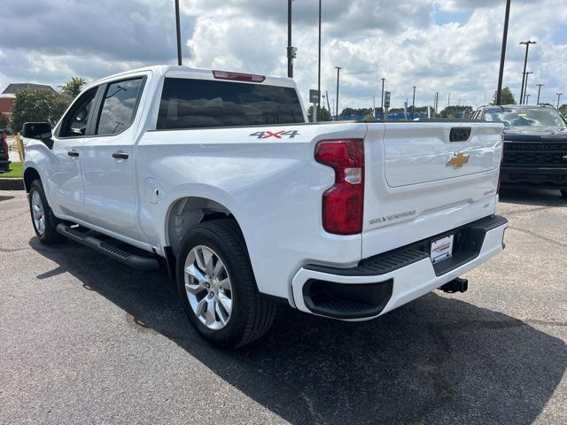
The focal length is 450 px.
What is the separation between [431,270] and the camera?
2.64 meters

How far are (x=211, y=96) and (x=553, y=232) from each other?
5204 millimetres

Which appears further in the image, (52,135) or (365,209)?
(52,135)

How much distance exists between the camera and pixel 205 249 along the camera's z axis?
3070mm

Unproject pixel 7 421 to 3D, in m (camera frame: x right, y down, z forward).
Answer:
(-1.51, 1.14, 2.48)

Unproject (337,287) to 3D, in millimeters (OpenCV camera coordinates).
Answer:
(288, 396, 2398)

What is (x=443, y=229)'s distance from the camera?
2.92 meters

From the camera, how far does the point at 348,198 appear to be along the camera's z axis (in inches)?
89.7

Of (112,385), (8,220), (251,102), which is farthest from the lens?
(8,220)

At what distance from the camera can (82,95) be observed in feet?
16.0

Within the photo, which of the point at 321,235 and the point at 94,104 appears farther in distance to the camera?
the point at 94,104

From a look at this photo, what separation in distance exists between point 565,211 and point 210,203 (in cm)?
717

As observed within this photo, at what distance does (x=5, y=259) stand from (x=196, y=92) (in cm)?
332

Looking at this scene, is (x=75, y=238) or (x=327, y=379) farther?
(x=75, y=238)

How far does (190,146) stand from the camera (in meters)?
3.08

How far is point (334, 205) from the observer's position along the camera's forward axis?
2275 millimetres

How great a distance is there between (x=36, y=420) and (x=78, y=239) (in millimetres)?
2388

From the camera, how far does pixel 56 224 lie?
562 cm

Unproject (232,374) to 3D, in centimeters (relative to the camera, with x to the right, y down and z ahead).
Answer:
(-32, 103, 289)

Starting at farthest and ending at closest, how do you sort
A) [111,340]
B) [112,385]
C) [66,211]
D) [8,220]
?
[8,220], [66,211], [111,340], [112,385]

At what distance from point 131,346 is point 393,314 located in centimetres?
206

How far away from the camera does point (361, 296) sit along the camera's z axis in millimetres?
2369

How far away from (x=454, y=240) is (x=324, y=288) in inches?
46.5
